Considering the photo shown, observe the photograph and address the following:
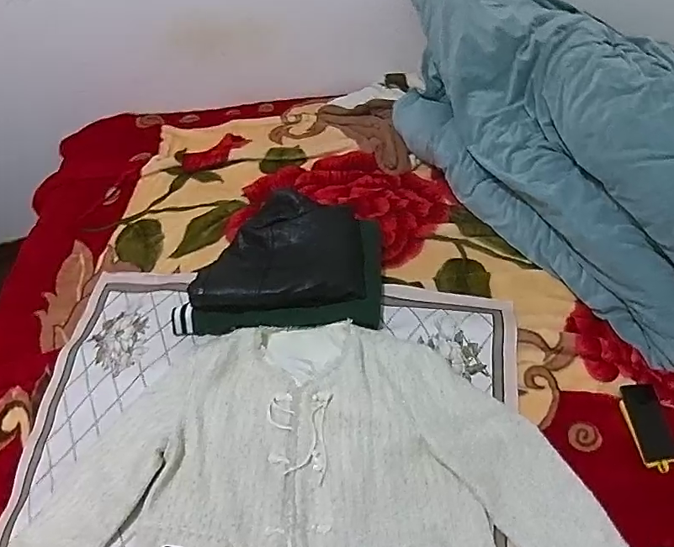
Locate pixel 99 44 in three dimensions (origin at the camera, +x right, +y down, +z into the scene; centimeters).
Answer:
(-69.7, -69.7, 129.0)

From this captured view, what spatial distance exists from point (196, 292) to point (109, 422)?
0.693ft

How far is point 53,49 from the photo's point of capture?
127.9 cm

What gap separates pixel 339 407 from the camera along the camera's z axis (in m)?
0.594

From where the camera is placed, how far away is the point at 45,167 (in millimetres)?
1585

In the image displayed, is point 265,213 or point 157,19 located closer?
point 265,213

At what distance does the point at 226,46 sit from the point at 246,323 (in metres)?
0.971

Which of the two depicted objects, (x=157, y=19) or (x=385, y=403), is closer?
(x=385, y=403)

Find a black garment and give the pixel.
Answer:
[279,261]

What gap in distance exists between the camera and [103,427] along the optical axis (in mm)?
611

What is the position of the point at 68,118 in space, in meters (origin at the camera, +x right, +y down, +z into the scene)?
(-0.864, -0.538, 1.461)

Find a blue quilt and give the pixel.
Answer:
(633, 211)

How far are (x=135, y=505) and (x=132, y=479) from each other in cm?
3.4

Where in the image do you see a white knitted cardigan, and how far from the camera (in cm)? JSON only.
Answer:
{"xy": [321, 497], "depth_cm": 51.7}

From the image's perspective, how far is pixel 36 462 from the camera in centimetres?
58.0

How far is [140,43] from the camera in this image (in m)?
1.305

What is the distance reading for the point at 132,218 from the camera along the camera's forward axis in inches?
35.36

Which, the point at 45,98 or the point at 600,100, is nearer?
the point at 600,100

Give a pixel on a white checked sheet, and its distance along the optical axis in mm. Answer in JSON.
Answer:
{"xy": [103, 379], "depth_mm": 664}

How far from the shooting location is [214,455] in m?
0.566

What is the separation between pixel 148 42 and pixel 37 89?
407 millimetres
